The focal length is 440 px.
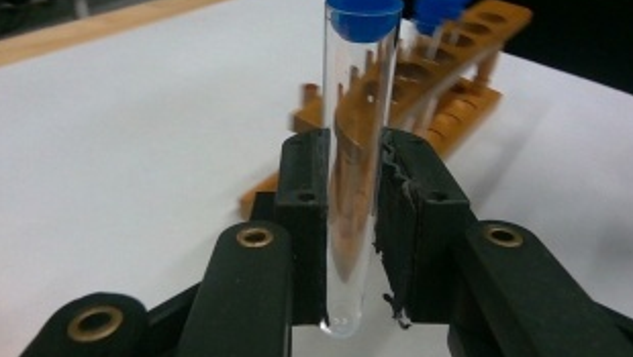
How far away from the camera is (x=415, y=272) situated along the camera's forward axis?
0.264 feet

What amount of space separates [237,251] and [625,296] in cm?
25.6

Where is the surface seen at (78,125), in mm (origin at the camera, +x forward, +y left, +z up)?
(306, 167, 37)

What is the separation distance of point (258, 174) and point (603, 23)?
2.484ft

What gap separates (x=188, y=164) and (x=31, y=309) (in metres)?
0.119

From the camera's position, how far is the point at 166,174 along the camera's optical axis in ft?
0.909

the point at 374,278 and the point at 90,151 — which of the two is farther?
the point at 90,151

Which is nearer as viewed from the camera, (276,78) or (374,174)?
(374,174)

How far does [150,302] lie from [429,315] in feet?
0.532

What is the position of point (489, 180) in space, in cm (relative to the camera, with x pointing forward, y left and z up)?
(30.5, -11.8, -0.1)

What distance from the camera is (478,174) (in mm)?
310

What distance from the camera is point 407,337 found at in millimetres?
210

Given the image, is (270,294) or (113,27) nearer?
(270,294)

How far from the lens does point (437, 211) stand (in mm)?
75

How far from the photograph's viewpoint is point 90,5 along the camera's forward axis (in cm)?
197.1

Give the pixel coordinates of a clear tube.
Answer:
(354, 162)

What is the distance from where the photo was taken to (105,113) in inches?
12.60

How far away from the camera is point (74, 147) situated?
0.287 metres
